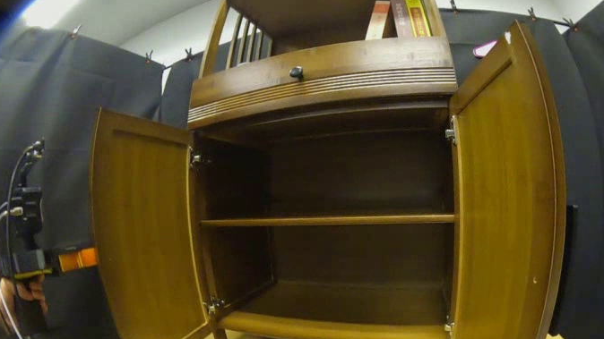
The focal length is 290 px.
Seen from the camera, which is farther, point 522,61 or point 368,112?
point 368,112

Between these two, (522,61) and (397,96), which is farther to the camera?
(397,96)

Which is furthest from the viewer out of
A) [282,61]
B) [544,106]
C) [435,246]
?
[435,246]

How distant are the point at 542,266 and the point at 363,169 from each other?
0.709 m

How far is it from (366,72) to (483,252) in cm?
41.0

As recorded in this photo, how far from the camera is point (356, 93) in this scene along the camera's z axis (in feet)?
1.674

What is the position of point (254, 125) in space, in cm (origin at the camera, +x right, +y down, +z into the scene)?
(-10.4, -10.9, 60.8)

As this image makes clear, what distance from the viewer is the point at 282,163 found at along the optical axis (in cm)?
95.3

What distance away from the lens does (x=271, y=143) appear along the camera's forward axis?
3.101ft

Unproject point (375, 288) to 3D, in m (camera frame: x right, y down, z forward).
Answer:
(0.223, 0.418, 0.798)

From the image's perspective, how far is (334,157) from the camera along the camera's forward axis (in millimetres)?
891

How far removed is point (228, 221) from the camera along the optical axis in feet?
1.978

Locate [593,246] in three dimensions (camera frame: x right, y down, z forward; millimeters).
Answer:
(1009, 235, 570)

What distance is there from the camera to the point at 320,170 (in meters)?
0.902

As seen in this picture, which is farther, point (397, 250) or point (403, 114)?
point (397, 250)

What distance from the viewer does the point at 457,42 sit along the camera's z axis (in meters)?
0.932

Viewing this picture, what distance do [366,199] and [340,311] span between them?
1.238 feet

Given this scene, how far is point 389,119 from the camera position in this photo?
585mm

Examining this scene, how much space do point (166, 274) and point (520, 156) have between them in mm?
627

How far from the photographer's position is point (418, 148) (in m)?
0.798

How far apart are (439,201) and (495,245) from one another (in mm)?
521

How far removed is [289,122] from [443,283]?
65.7 centimetres

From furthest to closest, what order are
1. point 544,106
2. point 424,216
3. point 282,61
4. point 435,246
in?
1. point 435,246
2. point 282,61
3. point 424,216
4. point 544,106
